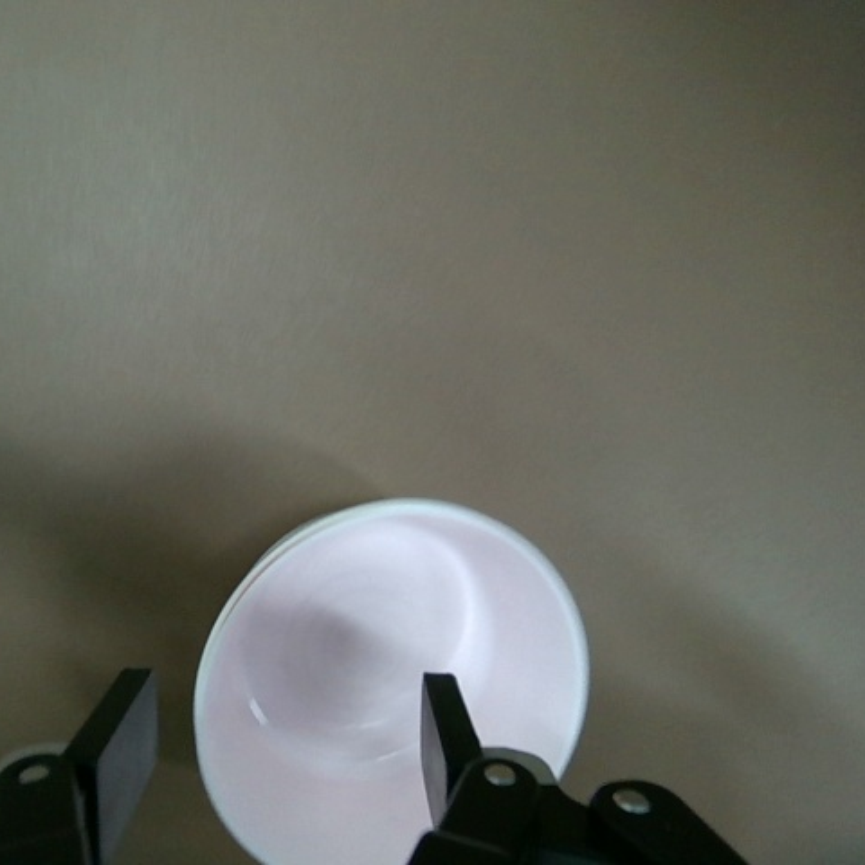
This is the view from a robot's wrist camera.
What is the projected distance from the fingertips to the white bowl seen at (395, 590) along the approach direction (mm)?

~75 mm.

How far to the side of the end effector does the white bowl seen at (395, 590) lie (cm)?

Right by 3.2 cm.

